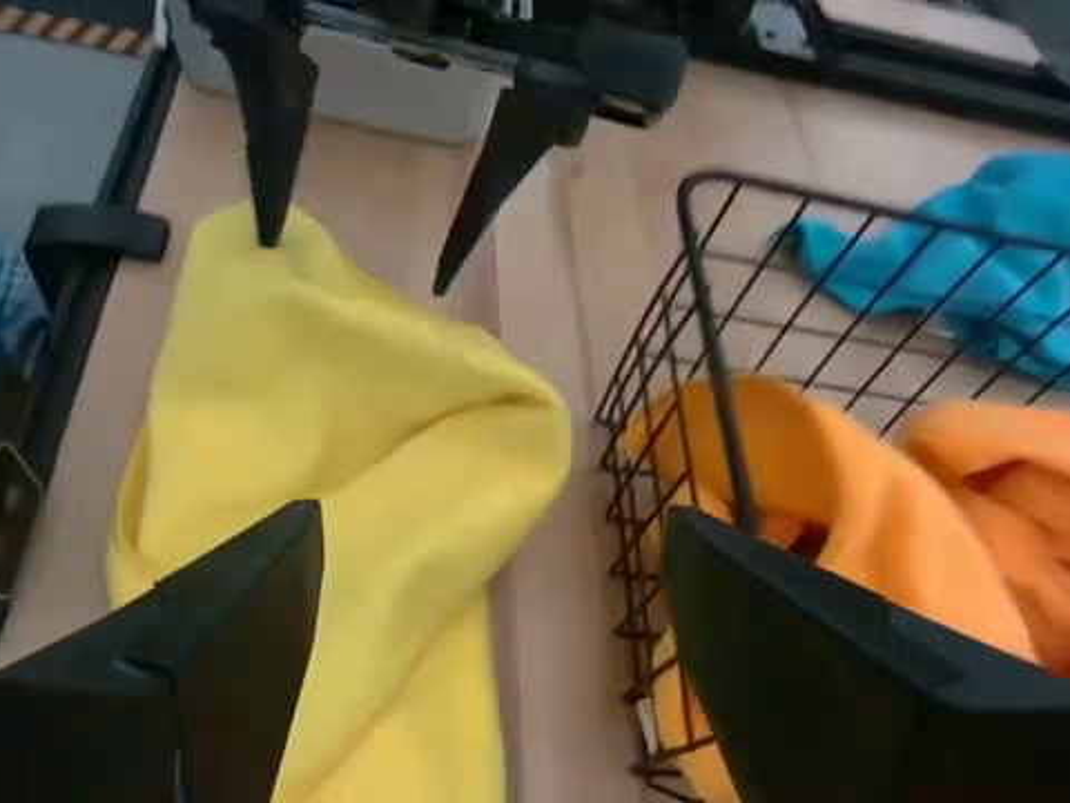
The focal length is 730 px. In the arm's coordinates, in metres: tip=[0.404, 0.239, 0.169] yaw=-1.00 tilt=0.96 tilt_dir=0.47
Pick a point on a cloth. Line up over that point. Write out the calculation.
Cloth: at (351, 402)
Where the gripper would land: (400, 723)
Error right in the image ≈ -0.023 m
Error up in the image ≈ 0.110 m
Image right, in the arm's axes = (cos(yaw), sin(yaw)) = (cos(-1.00), sin(-1.00)) = (0.540, -0.841)
Image up, in the arm's axes = (-sin(yaw), cos(yaw)) = (0.841, 0.540)
Move = error right × image right + error up × image up = -0.023 × (0.540, -0.841) + 0.110 × (0.841, 0.540) = (0.080, 0.079) m
New position = tip + move = (0.404, 0.239) + (0.080, 0.079) = (0.484, 0.318) m
Distance to move = √(0.080² + 0.079²) = 0.112 m
Lined up before the move (within 0.02 m)? 0.112 ≥ 0.02, so no
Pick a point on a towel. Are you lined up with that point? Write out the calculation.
Towel: at (1044, 489)
Where the gripper would land: (400, 723)
Error right in the image ≈ 0.242 m
Error up in the image ≈ 0.081 m
Image right, in the arm's axes = (cos(yaw), sin(yaw)) = (cos(-1.00), sin(-1.00)) = (0.540, -0.841)
Image up, in the arm's axes = (-sin(yaw), cos(yaw)) = (0.841, 0.540)
Move = error right × image right + error up × image up = 0.242 × (0.540, -0.841) + 0.081 × (0.841, 0.540) = (0.199, -0.160) m
New position = tip + move = (0.404, 0.239) + (0.199, -0.160) = (0.603, 0.079) m
Distance to move = √(0.199² + (-0.160)²) = 0.255 m
Lined up (within 0.02 m)? 0.255 ≥ 0.02, so no
